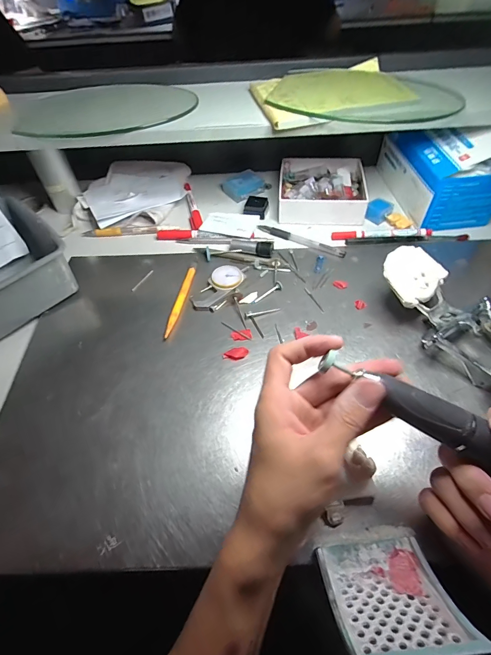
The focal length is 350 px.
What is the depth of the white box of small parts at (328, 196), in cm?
52.6
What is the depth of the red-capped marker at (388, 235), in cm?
48.7
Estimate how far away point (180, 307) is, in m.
0.413
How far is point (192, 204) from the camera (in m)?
0.534
